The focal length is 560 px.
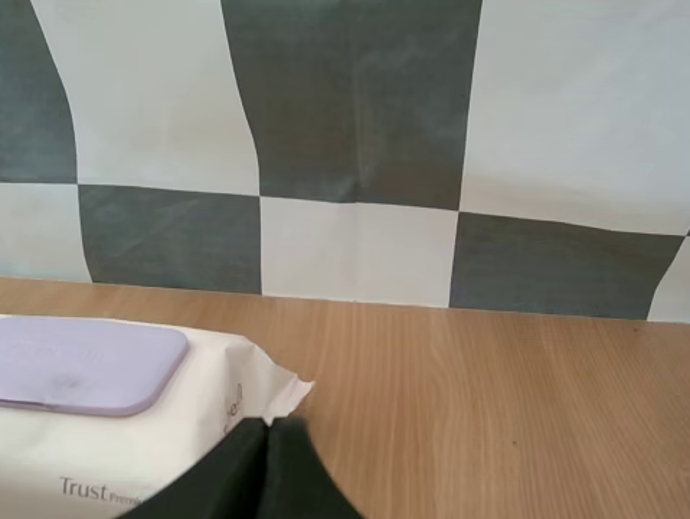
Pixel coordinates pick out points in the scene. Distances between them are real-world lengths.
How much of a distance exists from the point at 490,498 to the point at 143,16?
1.190ft

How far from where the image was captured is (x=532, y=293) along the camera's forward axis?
449 mm

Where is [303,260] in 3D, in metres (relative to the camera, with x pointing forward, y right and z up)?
(0.460, -0.034, -0.001)

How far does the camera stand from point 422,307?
461 mm

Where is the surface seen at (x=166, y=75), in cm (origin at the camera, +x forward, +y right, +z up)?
(39.5, -12.5, 12.9)

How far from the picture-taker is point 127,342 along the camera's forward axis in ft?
0.892

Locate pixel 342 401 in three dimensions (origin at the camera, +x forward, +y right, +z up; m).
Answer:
(0.353, -0.002, -0.091)

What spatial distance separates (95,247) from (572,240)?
15.29 inches

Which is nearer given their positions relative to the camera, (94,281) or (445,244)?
(445,244)

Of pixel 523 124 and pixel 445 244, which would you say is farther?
pixel 445 244

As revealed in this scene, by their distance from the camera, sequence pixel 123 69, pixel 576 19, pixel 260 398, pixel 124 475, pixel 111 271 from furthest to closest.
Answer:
pixel 111 271 → pixel 123 69 → pixel 576 19 → pixel 260 398 → pixel 124 475

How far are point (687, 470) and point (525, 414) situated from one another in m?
0.091

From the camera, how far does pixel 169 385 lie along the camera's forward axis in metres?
0.252

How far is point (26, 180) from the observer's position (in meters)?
0.461

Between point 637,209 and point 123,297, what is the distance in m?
0.403

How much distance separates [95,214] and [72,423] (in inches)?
10.97

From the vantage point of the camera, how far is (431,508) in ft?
0.922

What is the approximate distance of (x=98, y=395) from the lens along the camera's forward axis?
0.770ft

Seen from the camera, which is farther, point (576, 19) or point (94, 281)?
point (94, 281)

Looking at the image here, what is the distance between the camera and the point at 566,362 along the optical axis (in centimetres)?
39.8

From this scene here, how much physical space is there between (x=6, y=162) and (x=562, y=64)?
428 mm

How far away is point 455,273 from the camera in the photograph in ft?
1.479

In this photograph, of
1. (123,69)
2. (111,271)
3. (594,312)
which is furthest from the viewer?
(111,271)
